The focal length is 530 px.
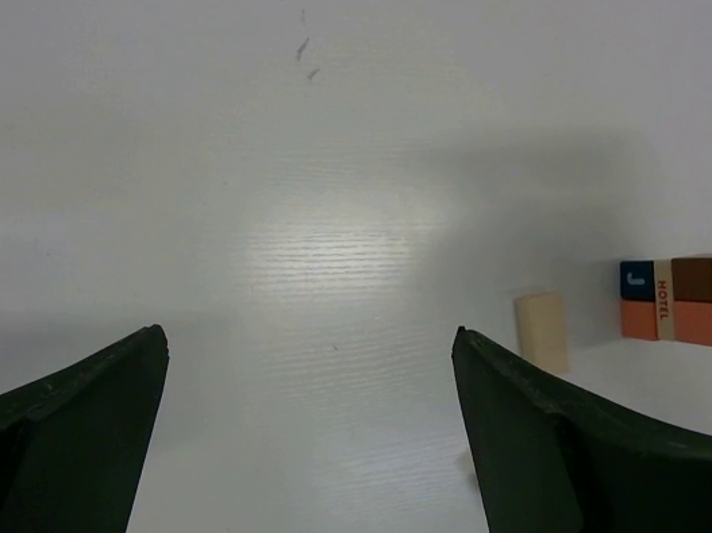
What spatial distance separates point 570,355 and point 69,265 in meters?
0.36

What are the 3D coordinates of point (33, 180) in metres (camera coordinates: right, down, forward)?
(-0.182, -0.049, 0.289)

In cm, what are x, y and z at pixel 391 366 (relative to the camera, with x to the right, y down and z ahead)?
(2.4, 6.8, 36.1)

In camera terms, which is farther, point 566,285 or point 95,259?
point 566,285

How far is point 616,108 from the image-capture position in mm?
431

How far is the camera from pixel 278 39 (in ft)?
1.11

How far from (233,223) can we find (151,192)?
0.167 feet

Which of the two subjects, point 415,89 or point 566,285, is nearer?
point 415,89

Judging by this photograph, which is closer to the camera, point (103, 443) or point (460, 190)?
point (103, 443)

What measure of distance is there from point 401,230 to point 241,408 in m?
0.16

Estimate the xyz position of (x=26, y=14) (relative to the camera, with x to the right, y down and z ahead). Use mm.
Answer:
(-186, -142, 289)

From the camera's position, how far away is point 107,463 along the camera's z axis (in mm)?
108

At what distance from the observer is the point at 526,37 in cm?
40.2

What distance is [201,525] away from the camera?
1.039 feet

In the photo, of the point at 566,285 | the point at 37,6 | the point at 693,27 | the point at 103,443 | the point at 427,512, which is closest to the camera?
the point at 103,443

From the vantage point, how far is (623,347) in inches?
16.94

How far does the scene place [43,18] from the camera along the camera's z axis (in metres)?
0.29

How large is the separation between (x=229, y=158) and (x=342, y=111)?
0.08 meters

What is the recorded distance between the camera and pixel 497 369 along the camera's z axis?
0.11m

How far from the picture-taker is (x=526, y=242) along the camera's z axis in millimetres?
400

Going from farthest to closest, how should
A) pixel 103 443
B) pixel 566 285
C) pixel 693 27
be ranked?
pixel 693 27
pixel 566 285
pixel 103 443

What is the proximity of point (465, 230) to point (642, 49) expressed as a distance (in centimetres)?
22.4

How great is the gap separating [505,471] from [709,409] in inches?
17.86
